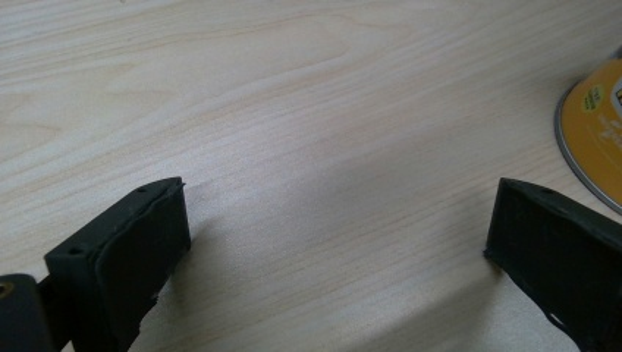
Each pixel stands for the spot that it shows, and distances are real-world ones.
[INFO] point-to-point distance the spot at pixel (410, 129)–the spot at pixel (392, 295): 6.0 cm.
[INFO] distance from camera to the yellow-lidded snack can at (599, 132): 10.4 cm.
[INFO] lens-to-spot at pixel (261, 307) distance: 9.1 cm.
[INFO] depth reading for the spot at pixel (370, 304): 9.2 cm.
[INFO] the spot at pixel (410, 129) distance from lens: 11.9 cm.
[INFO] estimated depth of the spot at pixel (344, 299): 9.2 cm.
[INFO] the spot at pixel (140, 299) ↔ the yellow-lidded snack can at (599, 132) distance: 14.2 cm.
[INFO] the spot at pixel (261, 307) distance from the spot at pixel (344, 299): 2.4 cm.
